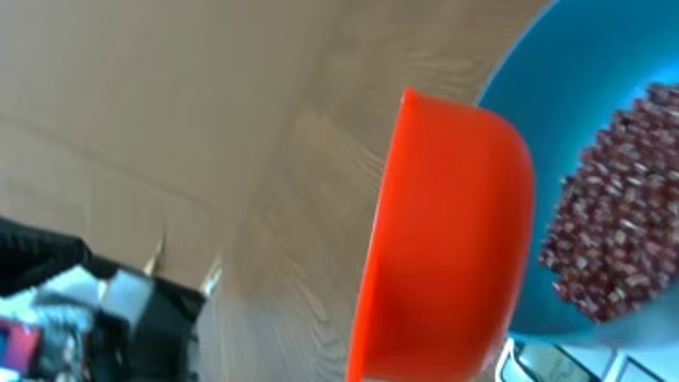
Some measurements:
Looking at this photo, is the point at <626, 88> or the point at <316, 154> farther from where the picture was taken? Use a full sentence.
As for the point at <626, 88> and the point at <316, 154>, the farther away is the point at <316, 154>.
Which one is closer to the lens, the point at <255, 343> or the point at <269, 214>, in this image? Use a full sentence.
Comparing the point at <255, 343> and the point at <269, 214>, the smaller distance from the camera belongs to the point at <255, 343>.
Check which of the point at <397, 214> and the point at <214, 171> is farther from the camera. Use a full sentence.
Measured from the camera, the farther of the point at <397, 214> and the point at <214, 171> is the point at <214, 171>.
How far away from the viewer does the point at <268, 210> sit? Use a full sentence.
Looking through the camera, the point at <268, 210> is about 36.9 inches away.
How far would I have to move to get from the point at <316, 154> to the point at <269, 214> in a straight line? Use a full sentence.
A string stretched from the point at <316, 154> to the point at <269, 214> would measure 5.4 inches.
